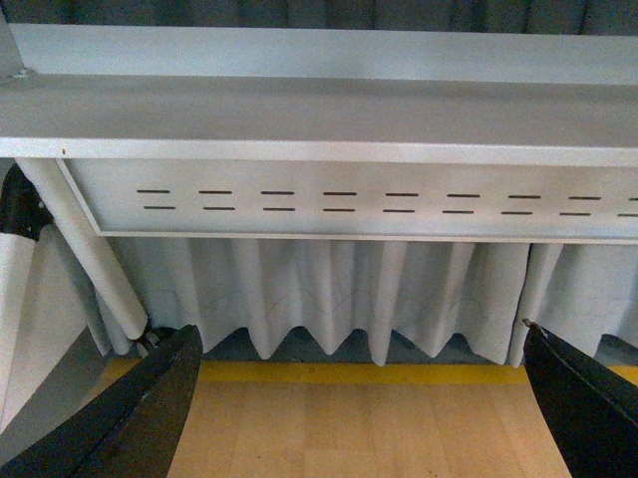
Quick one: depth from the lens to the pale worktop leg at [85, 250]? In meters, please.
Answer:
0.551 m
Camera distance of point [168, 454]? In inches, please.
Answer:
3.3 in
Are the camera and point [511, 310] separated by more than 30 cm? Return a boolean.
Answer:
True
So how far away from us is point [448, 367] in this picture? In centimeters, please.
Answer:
82.6 cm
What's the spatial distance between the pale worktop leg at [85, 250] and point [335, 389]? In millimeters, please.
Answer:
507 mm
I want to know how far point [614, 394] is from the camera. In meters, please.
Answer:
0.072 m
